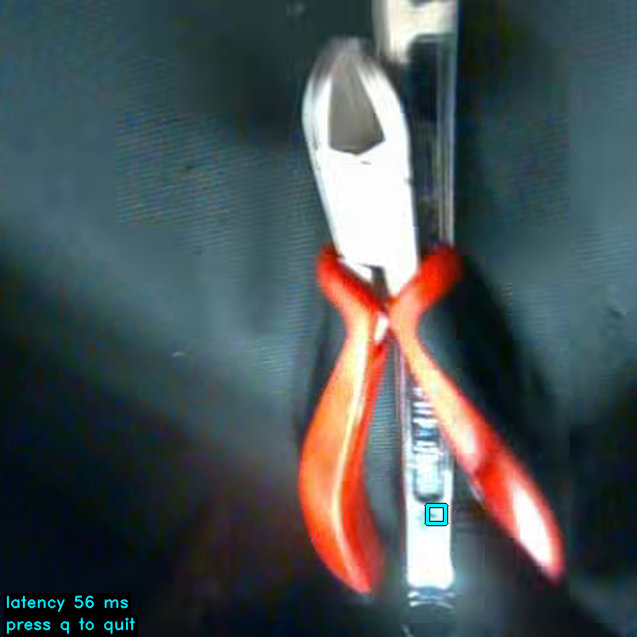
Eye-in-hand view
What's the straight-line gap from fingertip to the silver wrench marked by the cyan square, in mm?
35 millimeters
